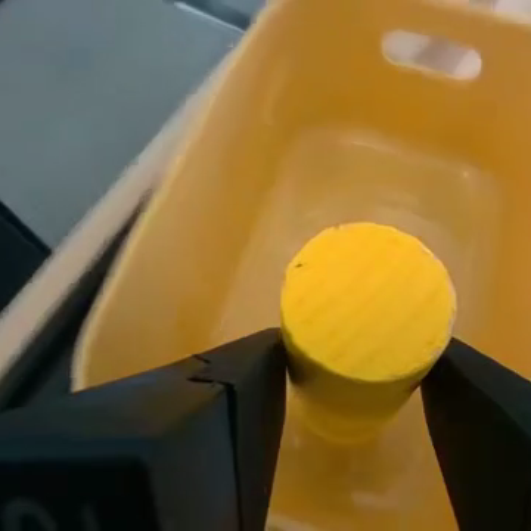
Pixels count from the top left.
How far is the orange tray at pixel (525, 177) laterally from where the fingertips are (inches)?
2.4 in right.
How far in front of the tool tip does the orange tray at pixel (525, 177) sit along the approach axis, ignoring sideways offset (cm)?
6.0 cm.
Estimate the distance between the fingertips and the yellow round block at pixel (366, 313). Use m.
0.037 m.
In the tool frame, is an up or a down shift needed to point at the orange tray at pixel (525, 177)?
Up.
